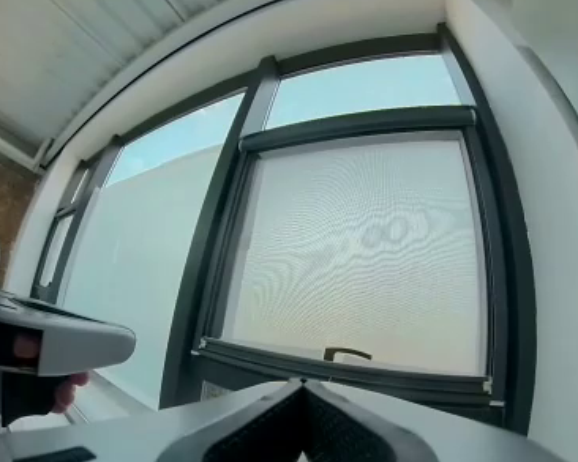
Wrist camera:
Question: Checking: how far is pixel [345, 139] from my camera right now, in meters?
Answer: 0.806 m.

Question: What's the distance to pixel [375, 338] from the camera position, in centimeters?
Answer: 54.2 cm.

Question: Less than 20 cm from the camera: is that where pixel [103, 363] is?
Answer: Yes.

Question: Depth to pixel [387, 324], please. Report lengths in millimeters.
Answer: 543 mm.

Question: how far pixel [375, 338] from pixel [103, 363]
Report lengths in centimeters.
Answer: 57.9 cm.

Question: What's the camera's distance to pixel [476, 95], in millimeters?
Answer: 597 mm.

